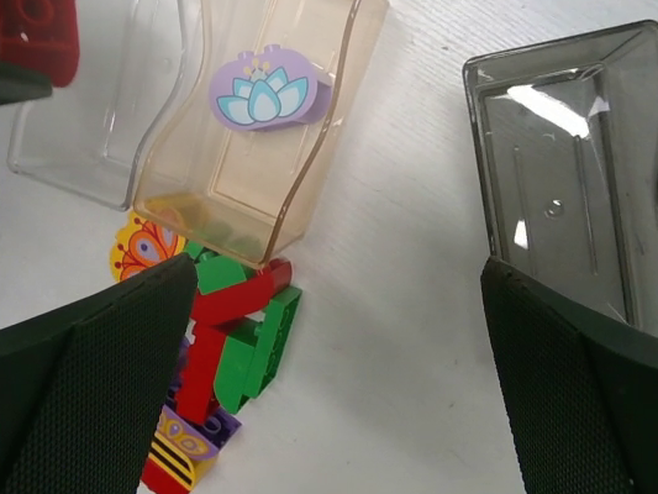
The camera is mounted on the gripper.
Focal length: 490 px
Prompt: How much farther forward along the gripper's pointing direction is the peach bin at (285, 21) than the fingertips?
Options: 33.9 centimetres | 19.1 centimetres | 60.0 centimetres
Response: 19.1 centimetres

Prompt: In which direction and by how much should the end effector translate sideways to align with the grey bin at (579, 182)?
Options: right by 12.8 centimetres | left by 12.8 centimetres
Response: right by 12.8 centimetres

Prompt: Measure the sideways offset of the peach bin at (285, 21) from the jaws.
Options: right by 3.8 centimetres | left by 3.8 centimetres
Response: left by 3.8 centimetres

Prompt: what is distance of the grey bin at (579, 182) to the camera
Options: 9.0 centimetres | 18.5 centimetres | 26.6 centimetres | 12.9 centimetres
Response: 26.6 centimetres

